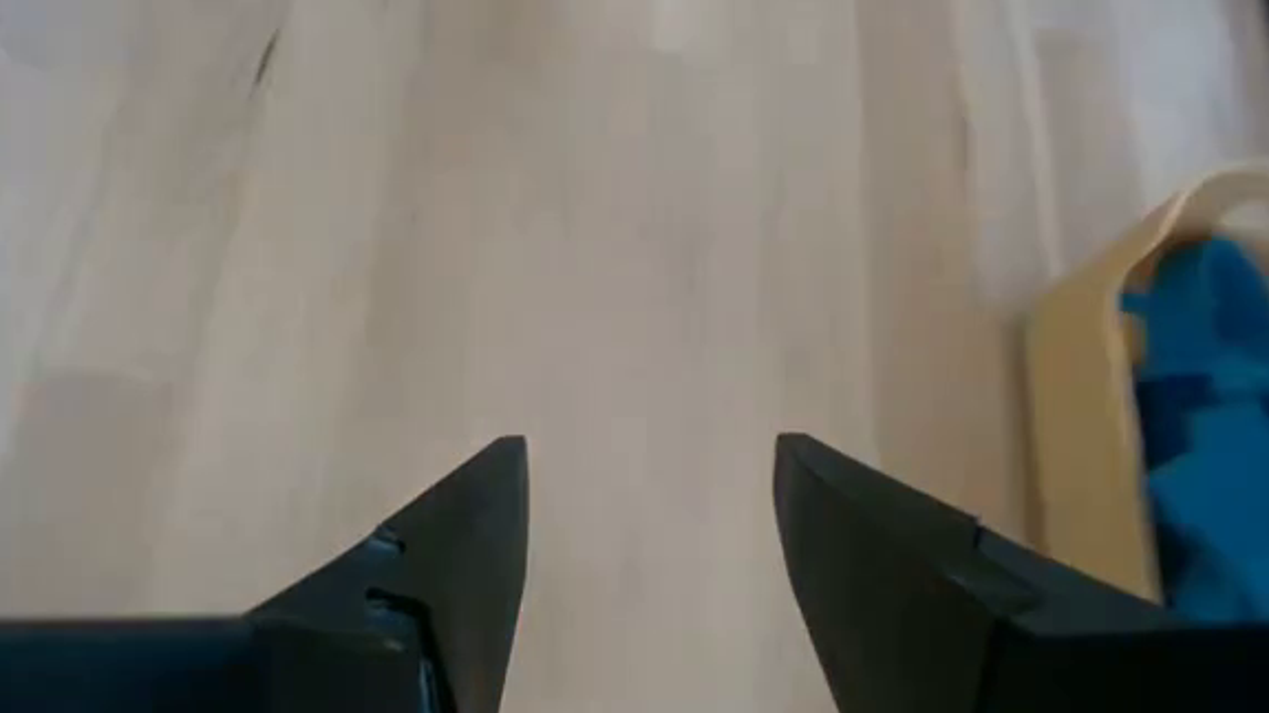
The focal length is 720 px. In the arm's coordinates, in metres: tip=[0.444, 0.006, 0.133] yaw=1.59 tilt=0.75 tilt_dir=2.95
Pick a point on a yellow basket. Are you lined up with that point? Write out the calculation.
Yellow basket: at (1084, 343)
Going straight down, the gripper lands at: (527, 551)
Error right in the picture ≈ 0.187 m
Error up in the picture ≈ 0.070 m
Picture right, in the arm's axes = (cos(yaw), sin(yaw)) = (cos(1.59), sin(1.59)) = (-0.019, 1.000)
Picture up, in the arm's axes = (-sin(yaw), cos(yaw)) = (-1.000, -0.019)
Move = error right * picture right + error up * picture up = 0.187 * (-0.019, 1.000) + 0.070 * (-1.000, -0.019) = (-0.074, 0.186) m
New position = tip + move = (0.444, 0.006) + (-0.074, 0.186) = (0.370, 0.192) m
Distance to move = sqrt((-0.074)^2 + 0.186^2) = 0.200 m
Lined up (within 0.02 m)? 0.200 >= 0.02, so no
